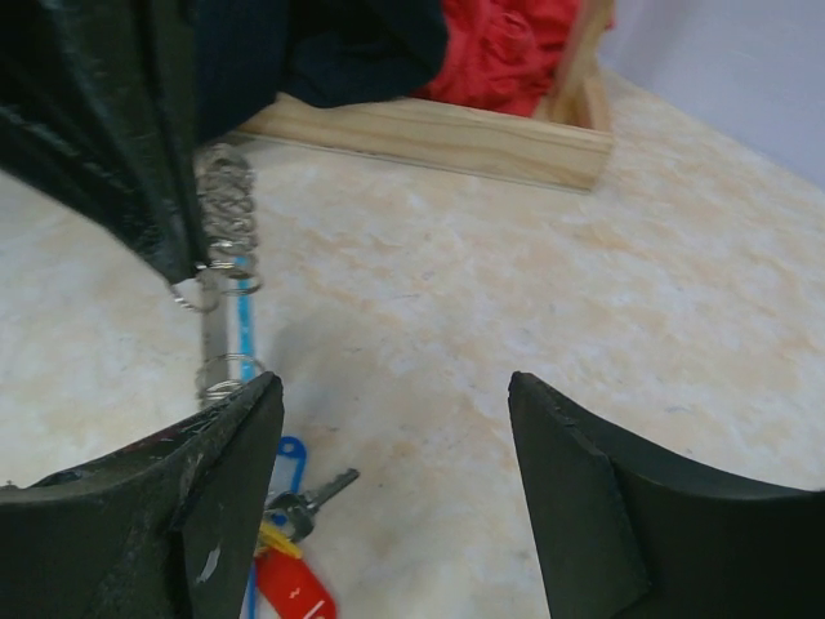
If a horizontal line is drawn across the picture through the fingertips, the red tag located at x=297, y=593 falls below it.
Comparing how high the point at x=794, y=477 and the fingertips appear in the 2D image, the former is lower.
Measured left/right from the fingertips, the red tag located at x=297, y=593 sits 0.049 metres left.
